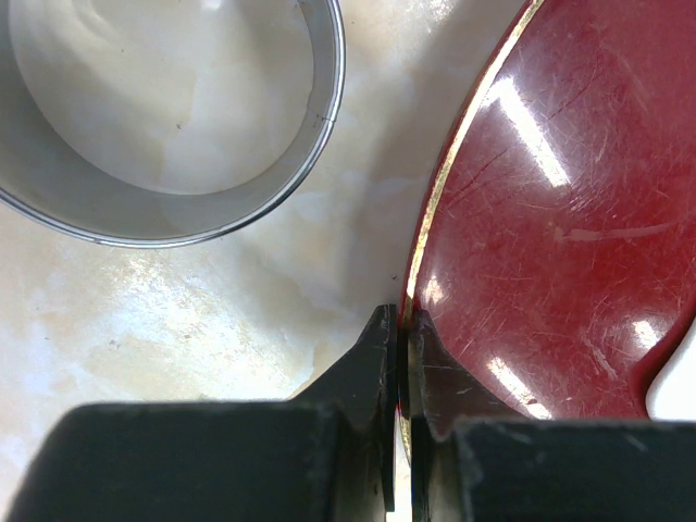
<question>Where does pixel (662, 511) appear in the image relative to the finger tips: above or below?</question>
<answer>below</answer>
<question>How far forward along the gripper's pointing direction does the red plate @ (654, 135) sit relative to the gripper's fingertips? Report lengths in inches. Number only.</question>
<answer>1.7</answer>
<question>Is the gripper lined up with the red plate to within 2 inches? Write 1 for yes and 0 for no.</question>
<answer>0</answer>
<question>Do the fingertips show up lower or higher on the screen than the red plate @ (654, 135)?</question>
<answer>lower</answer>
